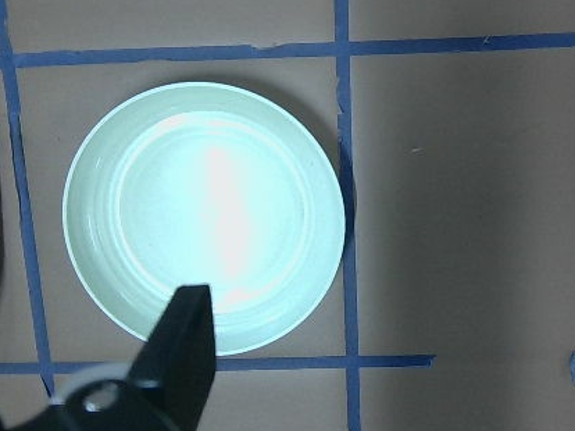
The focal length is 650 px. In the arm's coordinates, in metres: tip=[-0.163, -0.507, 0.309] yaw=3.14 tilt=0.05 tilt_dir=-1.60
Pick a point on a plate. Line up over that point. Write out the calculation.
Plate: pixel (199, 184)
Where the gripper would land: (385, 131)
Error right in the image ≈ -0.134 m
Error up in the image ≈ -0.034 m
Image right, in the arm's axes = (cos(yaw), sin(yaw)) = (cos(3.14), sin(3.14)) = (-1.000, 0.002)
Image up, in the arm's axes = (-sin(yaw), cos(yaw)) = (-0.002, -1.000)
Move = error right × image right + error up × image up = -0.134 × (-1.000, 0.002) + (-0.034) × (-0.002, -1.000) = (0.134, 0.034) m
Goal = tip + move = (-0.163, -0.507) + (0.134, 0.034) = (-0.029, -0.473) m
Length of the move = √(0.134² + 0.034²) = 0.138 m
Lined up before moving (within 0.02 m)? 0.138 ≥ 0.02, so no
